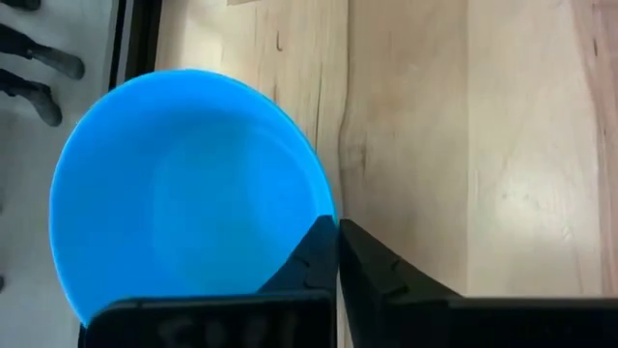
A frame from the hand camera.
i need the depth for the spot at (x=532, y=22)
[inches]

About 5.0 in

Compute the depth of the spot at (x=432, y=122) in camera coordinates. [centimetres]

About 13.8 cm

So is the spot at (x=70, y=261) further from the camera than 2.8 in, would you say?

Yes

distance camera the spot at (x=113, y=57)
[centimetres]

About 19.3 cm

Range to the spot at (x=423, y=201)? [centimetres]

About 13.6 cm

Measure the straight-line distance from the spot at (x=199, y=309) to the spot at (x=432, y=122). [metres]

About 0.128 m

